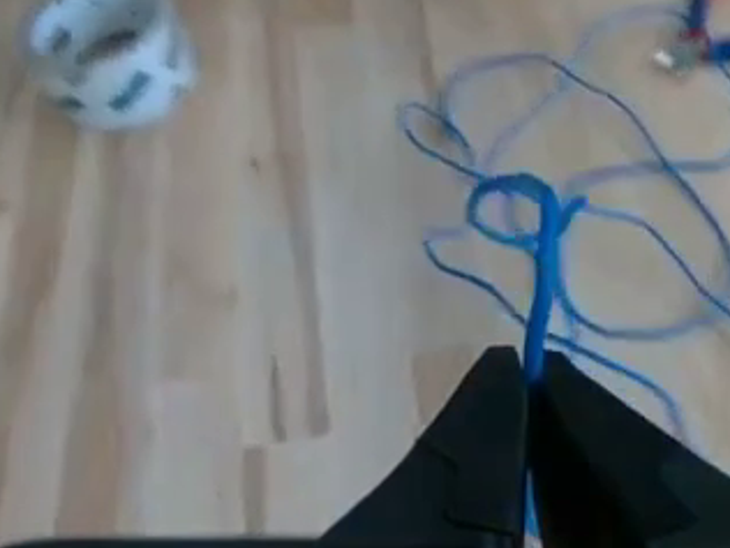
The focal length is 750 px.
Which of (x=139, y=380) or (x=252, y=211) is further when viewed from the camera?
(x=252, y=211)

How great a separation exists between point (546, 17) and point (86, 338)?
1.128 ft

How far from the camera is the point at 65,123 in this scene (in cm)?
50.1

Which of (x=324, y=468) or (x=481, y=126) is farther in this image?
(x=481, y=126)

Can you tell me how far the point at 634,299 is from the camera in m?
0.38

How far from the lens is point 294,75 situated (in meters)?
0.49

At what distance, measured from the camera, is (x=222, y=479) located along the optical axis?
1.202ft

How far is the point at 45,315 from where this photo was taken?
0.43 m

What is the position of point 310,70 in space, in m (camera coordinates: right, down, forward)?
(-0.034, -0.133, 0.492)

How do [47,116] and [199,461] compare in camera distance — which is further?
[47,116]

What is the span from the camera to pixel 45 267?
1.465ft

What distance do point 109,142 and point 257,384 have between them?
0.20m

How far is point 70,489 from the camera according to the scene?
0.38 meters

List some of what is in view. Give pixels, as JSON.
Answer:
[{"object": "thin blue wire", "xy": [592, 285]}]

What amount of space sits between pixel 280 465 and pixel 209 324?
89 millimetres

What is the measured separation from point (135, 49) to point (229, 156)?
0.08m

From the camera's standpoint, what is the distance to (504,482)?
0.07 meters

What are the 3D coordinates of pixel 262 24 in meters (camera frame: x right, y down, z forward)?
(-0.069, -0.172, 0.520)
